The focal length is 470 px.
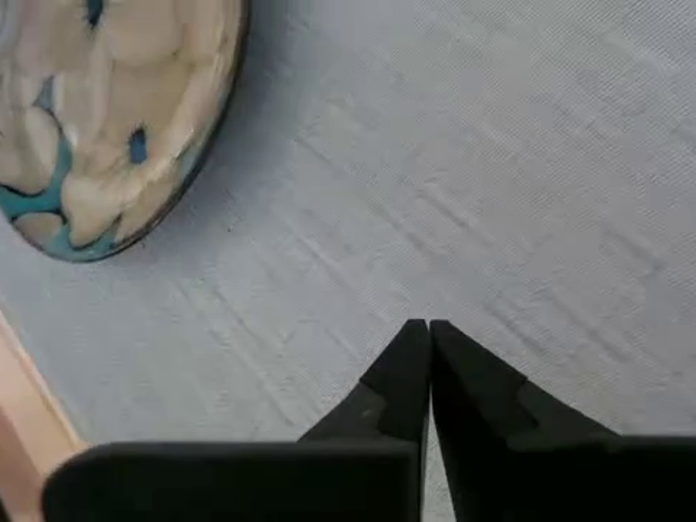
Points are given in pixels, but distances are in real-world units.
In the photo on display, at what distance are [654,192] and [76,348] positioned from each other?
0.975 ft

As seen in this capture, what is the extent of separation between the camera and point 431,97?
0.169 m

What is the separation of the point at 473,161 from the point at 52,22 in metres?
0.256

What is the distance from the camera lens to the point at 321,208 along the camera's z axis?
0.194m

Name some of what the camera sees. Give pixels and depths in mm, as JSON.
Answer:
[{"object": "placemat", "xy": [580, 218], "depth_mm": 143}, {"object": "plate", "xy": [99, 118], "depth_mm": 255}]

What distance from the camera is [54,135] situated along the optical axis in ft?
0.897

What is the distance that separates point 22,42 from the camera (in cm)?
28.9

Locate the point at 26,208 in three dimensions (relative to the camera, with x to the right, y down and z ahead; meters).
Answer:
(-0.173, -0.029, 0.271)

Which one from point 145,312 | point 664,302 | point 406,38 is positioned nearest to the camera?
point 664,302

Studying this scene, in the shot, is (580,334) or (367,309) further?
(367,309)

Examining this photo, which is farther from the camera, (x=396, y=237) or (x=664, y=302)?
(x=396, y=237)

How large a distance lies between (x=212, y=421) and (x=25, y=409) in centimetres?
16.6

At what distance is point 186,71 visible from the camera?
8.58 inches

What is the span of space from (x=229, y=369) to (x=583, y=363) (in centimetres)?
15.1

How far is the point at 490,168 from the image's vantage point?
0.158 m

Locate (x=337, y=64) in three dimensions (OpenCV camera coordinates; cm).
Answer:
(-0.4, -7.8, 19.0)

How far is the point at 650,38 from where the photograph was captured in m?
0.133

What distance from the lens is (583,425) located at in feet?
0.197
